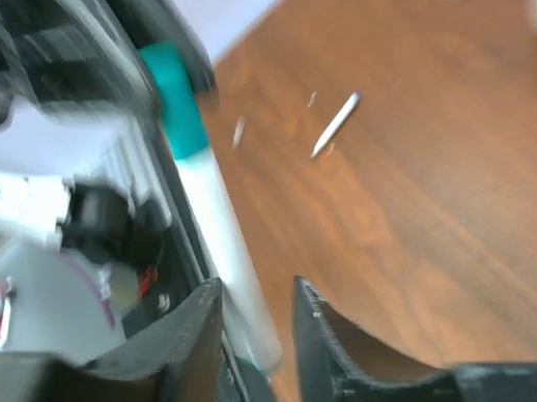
How far is the white pen laterally from where the fingertips are? Round it.
Just about 4 inches right.
I need to center on the small blue pen cap. Shift left or right?
Easy: left.
Camera-to-white pen range? Round it.
19 inches.
Along the tool's pointing axis, how far past the tip is the small blue pen cap? Round it.
Approx. 1 inch.
